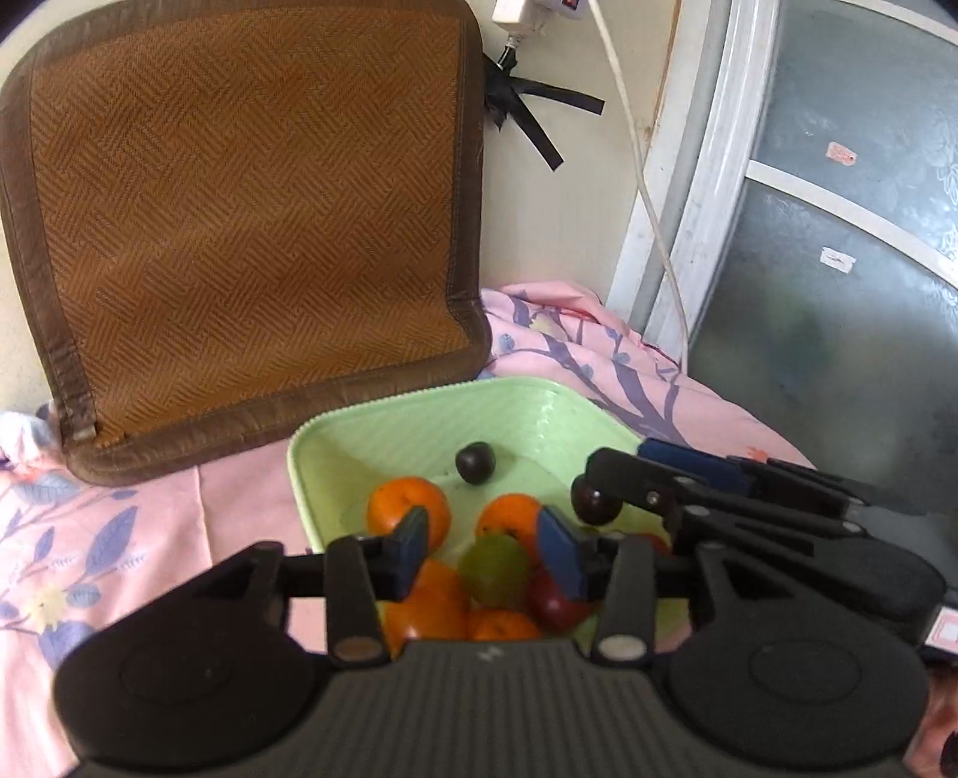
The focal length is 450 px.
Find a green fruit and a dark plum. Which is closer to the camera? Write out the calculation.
Green fruit: at (494, 568), depth ~ 16.4 cm
Dark plum: at (476, 462), depth ~ 25.2 cm
Comparison: 16.4 < 25.2
Closer: green fruit
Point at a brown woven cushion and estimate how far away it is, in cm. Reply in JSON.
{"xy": [240, 227], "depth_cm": 25.6}
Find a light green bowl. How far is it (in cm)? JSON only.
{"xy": [420, 413], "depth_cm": 24.5}
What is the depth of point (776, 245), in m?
0.402
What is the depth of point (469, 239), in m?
0.379
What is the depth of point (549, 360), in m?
0.404
